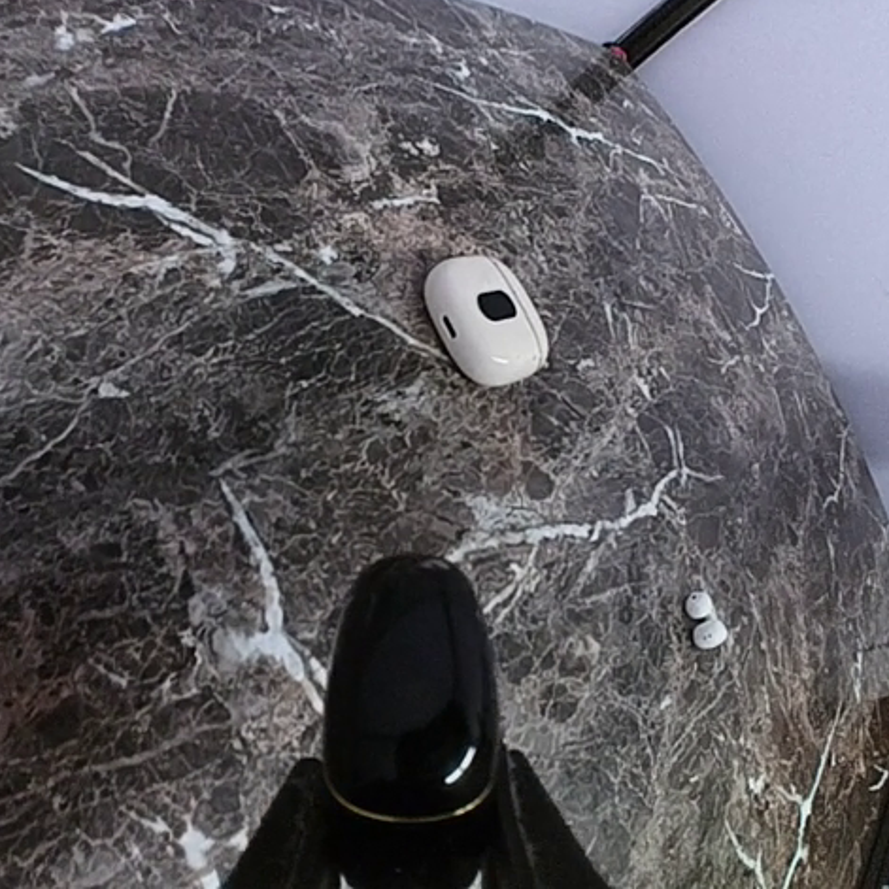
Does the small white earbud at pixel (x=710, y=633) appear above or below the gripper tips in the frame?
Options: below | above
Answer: above
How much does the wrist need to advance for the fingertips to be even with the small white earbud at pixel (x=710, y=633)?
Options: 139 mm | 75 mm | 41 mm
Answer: 139 mm
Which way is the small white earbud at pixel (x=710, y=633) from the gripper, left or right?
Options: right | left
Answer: right
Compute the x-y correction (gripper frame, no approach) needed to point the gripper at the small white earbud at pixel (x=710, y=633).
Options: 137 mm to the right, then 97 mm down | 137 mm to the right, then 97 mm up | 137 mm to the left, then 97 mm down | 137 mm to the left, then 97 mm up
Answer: 137 mm to the right, then 97 mm down
